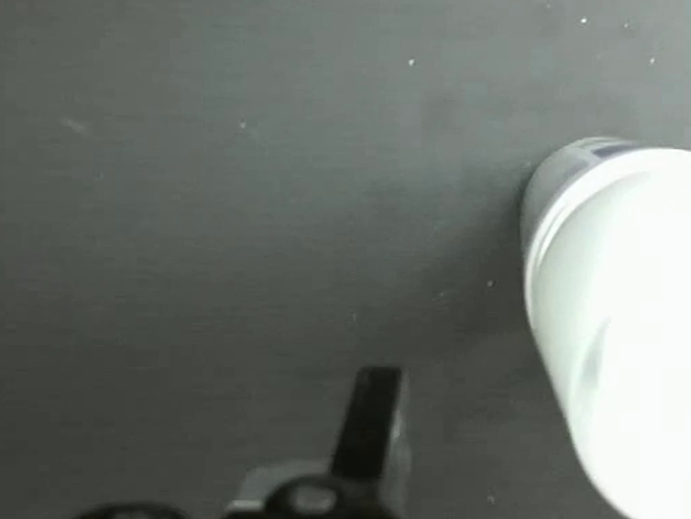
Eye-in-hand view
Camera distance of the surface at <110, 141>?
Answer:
40.0 centimeters
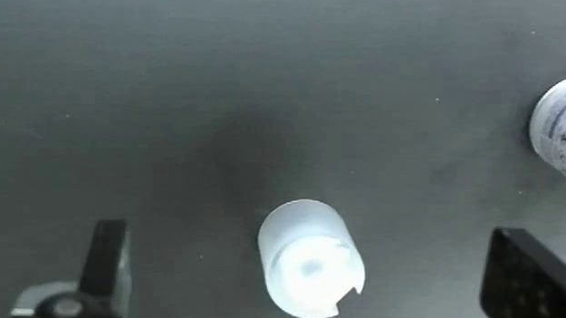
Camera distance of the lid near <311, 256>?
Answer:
40.3 centimeters
